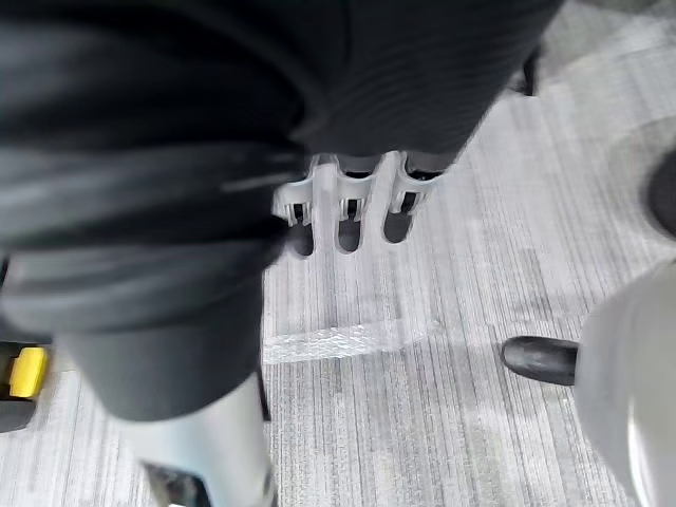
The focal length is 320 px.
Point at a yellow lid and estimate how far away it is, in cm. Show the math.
Position in the image: (29, 369)
Edges: (22, 397), (34, 348)
Span in pixels = √((34 - 22)² + (397 - 348)²) = 50 px
True span ≈ 11.7 cm
Depth = focal length · true span / span in pixels = 320 · 11.7 / 50 = 74.9 cm
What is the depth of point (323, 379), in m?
0.598
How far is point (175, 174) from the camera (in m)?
0.041
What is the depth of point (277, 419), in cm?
60.2
